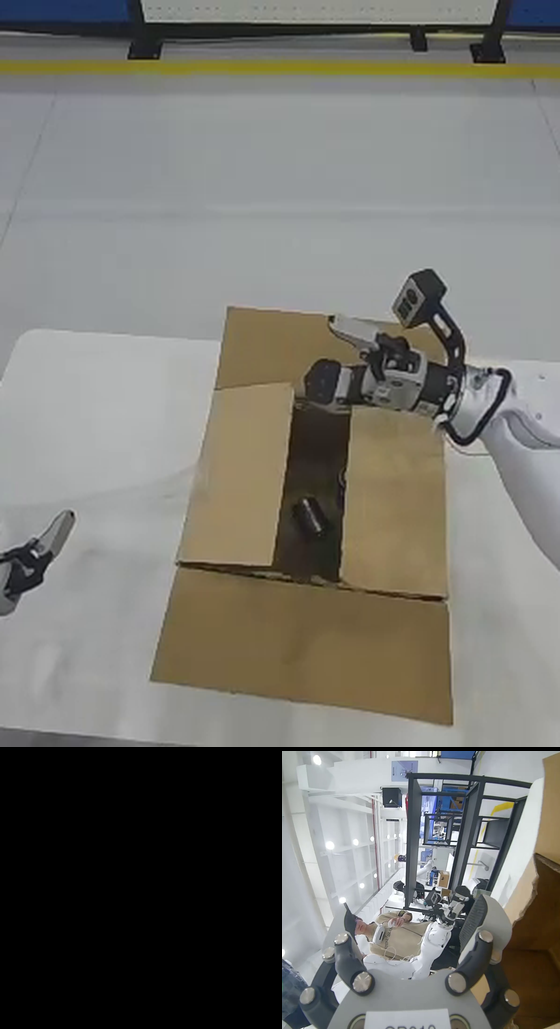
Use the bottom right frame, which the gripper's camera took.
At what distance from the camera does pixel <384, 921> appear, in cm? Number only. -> 109
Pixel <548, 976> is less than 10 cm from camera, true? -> nope
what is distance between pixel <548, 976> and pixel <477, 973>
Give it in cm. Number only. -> 32
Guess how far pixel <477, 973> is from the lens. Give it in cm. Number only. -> 6
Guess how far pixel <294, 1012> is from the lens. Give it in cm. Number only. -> 33
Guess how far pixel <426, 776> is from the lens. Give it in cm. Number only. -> 57
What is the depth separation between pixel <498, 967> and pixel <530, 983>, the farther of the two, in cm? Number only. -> 15
